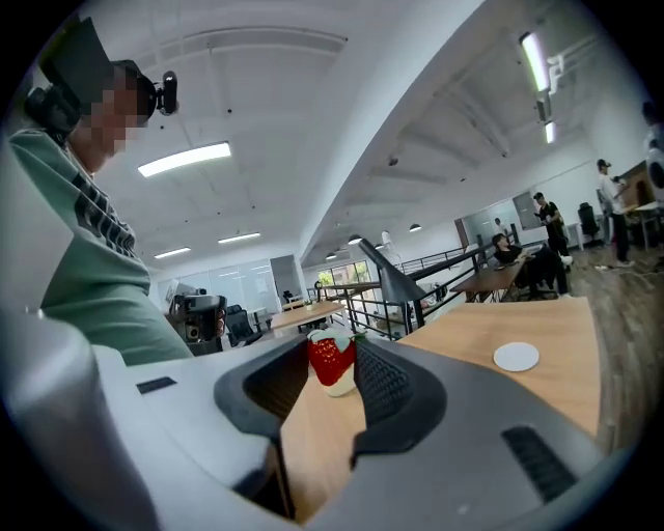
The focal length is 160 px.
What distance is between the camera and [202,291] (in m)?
0.338

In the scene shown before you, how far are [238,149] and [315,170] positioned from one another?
59.11 inches

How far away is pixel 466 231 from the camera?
206.45 inches

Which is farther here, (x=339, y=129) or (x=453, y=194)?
(x=453, y=194)

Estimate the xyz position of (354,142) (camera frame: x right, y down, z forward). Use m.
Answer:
(0.216, -1.200, 1.338)

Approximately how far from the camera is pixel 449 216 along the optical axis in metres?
5.521

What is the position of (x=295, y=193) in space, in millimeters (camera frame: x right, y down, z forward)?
(-1070, -1972, 4198)

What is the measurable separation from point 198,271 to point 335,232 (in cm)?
547.2

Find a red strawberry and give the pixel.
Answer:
(330,359)

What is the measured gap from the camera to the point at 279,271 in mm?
5735

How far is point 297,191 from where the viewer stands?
4.123m

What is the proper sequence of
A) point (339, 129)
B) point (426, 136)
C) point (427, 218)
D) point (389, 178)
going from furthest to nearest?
point (427, 218)
point (389, 178)
point (426, 136)
point (339, 129)

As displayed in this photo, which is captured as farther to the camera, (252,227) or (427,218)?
(427,218)

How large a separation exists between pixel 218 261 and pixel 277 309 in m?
2.611

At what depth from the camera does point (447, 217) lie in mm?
5593

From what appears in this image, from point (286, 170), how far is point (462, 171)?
5.787 metres

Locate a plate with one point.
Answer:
[516,357]

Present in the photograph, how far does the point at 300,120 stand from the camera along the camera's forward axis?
2015 mm

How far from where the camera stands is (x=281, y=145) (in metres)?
2.463
